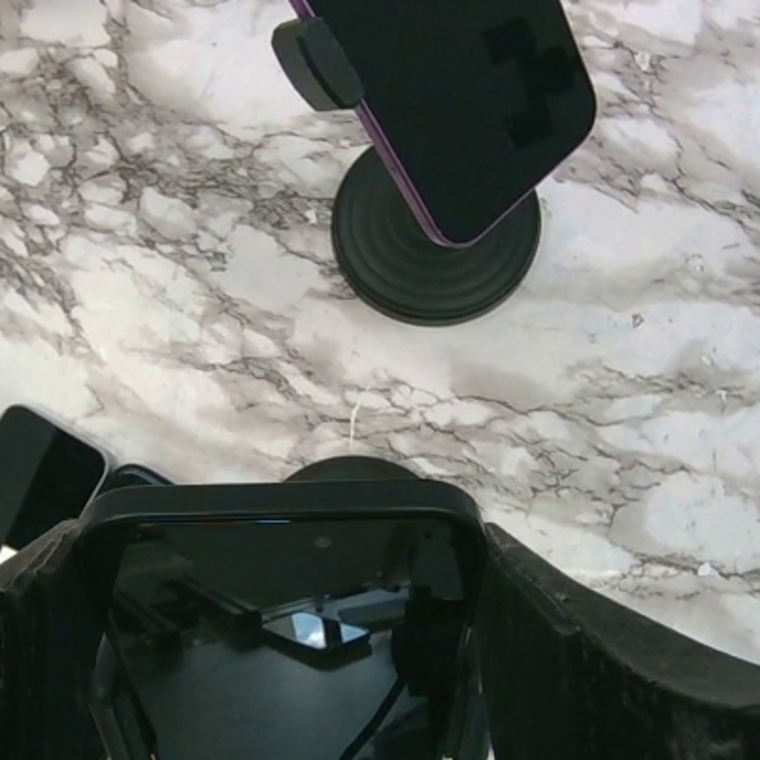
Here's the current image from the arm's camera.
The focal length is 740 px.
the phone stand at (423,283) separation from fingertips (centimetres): 27
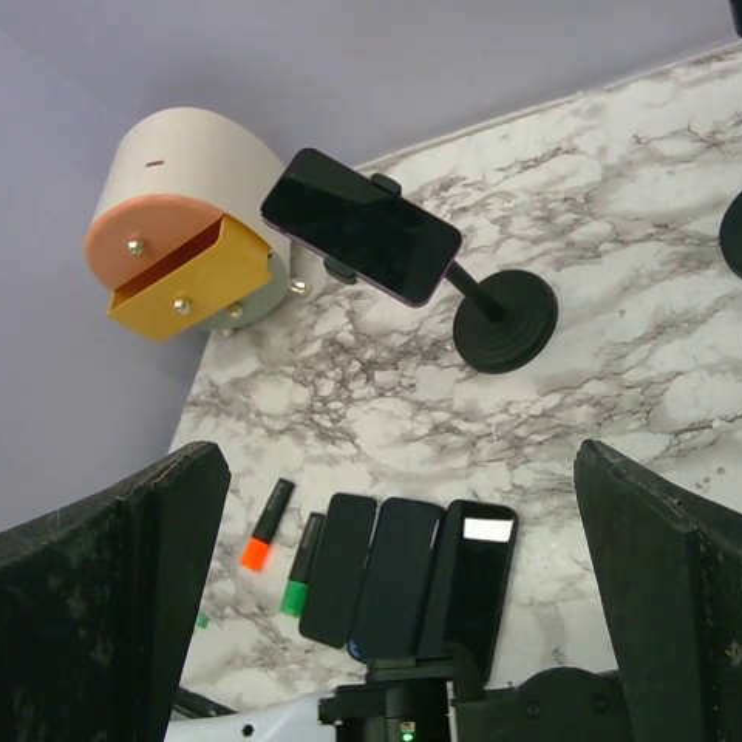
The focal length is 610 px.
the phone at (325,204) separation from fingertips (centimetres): 35
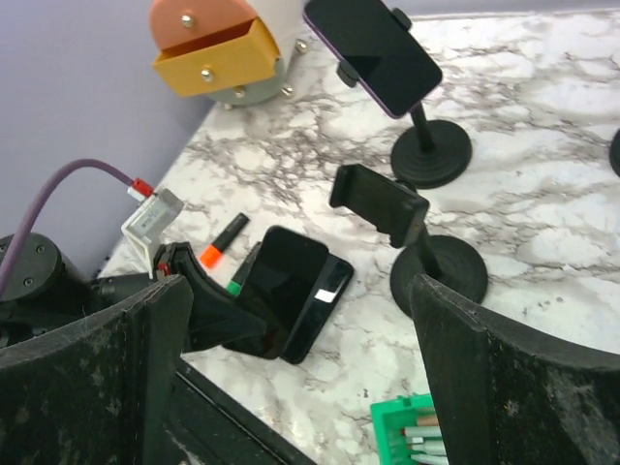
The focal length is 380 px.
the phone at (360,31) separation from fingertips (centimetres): 32
